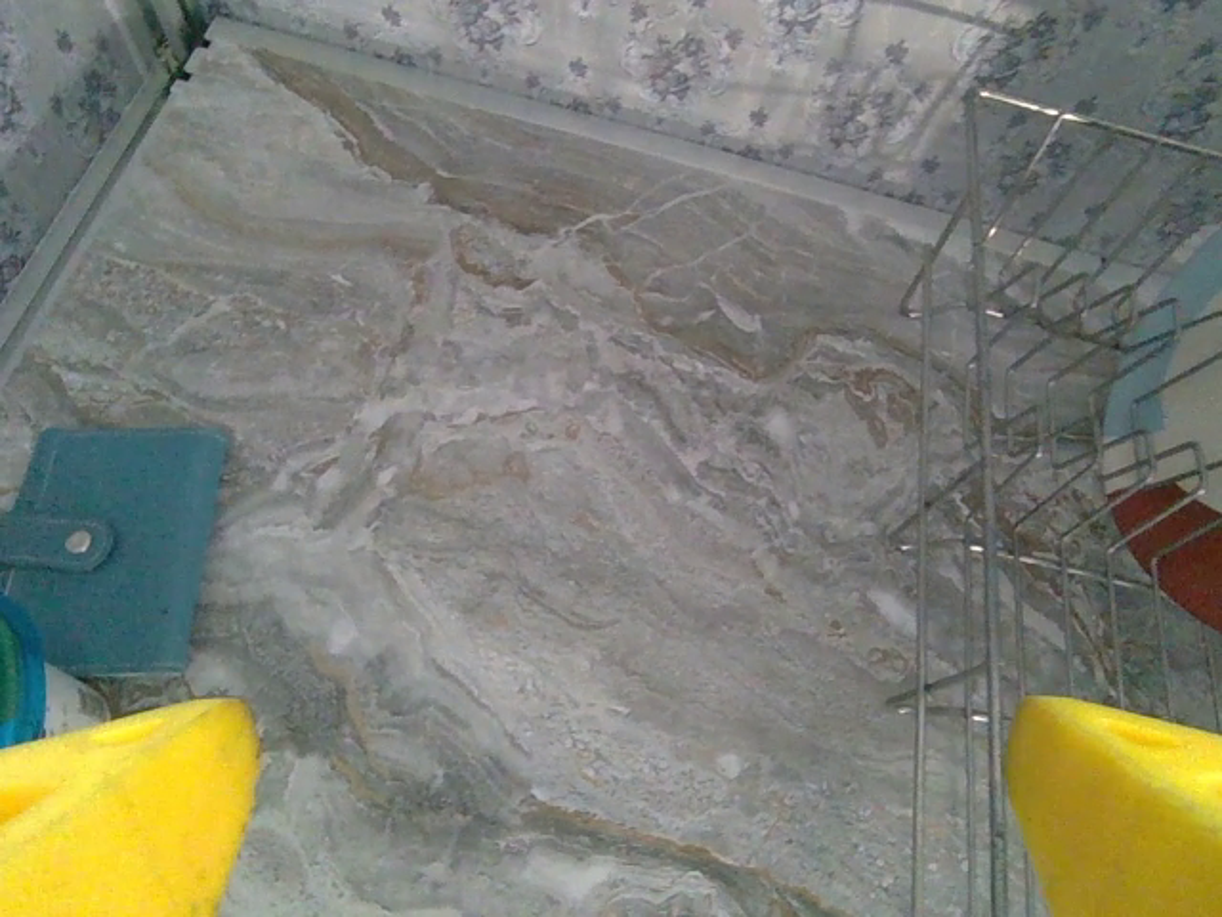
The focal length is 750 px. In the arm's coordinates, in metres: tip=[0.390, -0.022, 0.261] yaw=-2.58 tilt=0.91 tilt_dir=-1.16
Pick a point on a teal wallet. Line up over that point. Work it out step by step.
Teal wallet: at (105, 545)
Going straight down, the gripper lands at: (523, 797)
Gap right in the picture ≈ -0.174 m
Gap up in the picture ≈ 0.091 m
Picture right, in the arm's axes = (cos(yaw), sin(yaw)) = (cos(-2.58), sin(-2.58)) = (-0.846, -0.533)
Picture up, in the arm's axes = (-sin(yaw), cos(yaw)) = (0.533, -0.846)
Move = gap right × picture right + gap up × picture up = -0.174 × (-0.846, -0.533) + 0.091 × (0.533, -0.846) = (0.196, 0.016) m
Goal = tip + move = (0.390, -0.022) + (0.196, 0.016) = (0.586, -0.006) m
Distance to move = √(0.196² + 0.016²) = 0.197 m
Lined up before the move (within 0.02 m)? 0.197 ≥ 0.02, so no
